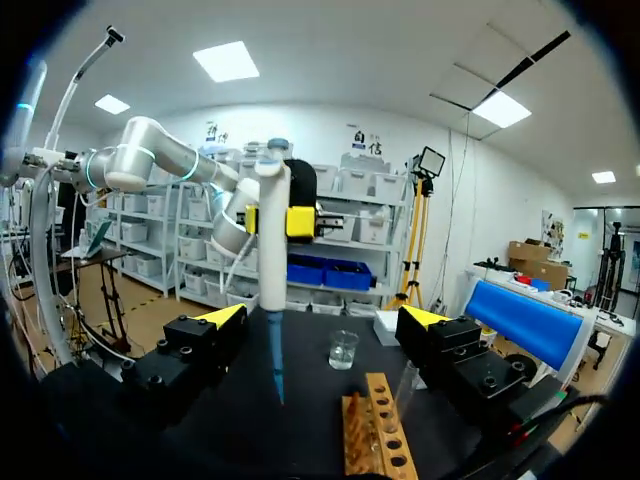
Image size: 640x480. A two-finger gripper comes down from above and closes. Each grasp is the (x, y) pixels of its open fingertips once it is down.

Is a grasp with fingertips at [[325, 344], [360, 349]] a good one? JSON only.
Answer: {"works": true}

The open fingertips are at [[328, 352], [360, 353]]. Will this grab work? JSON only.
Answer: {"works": true}

